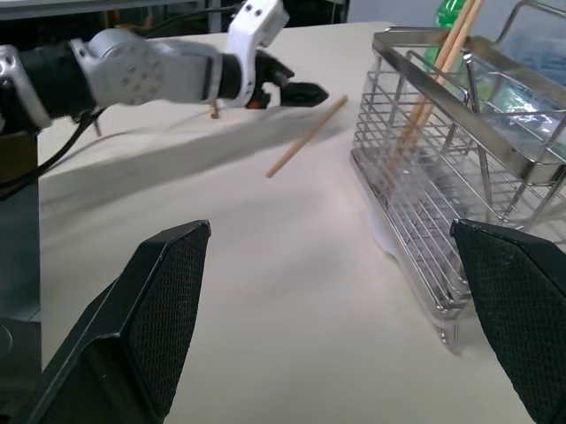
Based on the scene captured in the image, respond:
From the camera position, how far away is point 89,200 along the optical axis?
0.330m

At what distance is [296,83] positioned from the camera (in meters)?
0.432

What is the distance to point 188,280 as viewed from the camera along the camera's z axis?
0.275ft

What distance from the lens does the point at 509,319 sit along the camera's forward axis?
0.076 meters

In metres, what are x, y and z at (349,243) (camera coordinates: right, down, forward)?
(0.063, 0.028, 0.307)

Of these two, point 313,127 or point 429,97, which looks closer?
point 429,97

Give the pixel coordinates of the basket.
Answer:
(442,177)

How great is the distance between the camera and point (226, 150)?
16.01 inches

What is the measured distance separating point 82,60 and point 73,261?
15.9 cm

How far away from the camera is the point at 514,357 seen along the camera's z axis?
74mm

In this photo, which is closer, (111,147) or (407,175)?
(407,175)

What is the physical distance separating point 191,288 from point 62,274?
238 mm

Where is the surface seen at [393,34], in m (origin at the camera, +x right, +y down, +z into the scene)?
(0.093, -0.144, 0.281)

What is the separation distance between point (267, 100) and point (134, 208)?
0.204 meters

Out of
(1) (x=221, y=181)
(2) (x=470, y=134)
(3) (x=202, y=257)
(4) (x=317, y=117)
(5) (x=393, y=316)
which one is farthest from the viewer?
(4) (x=317, y=117)

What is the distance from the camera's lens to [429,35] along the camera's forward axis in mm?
287

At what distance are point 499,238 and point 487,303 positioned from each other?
1.7cm

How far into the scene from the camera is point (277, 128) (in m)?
0.452
